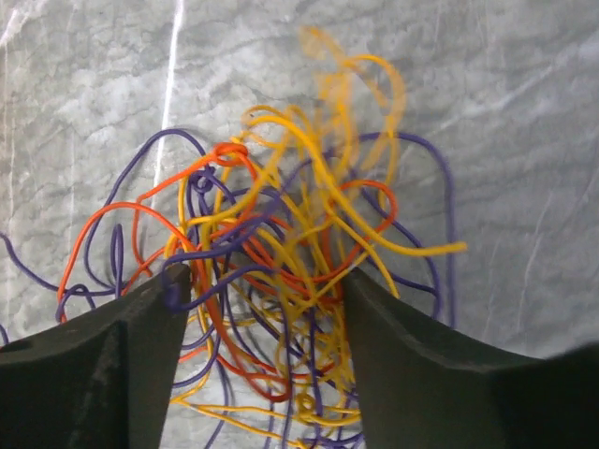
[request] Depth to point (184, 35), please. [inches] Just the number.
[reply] 5.8
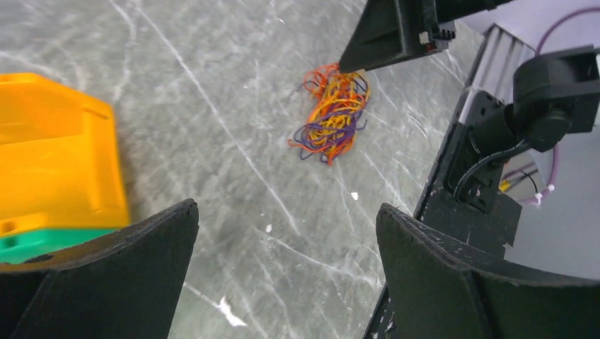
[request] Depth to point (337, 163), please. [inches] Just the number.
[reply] 14.1
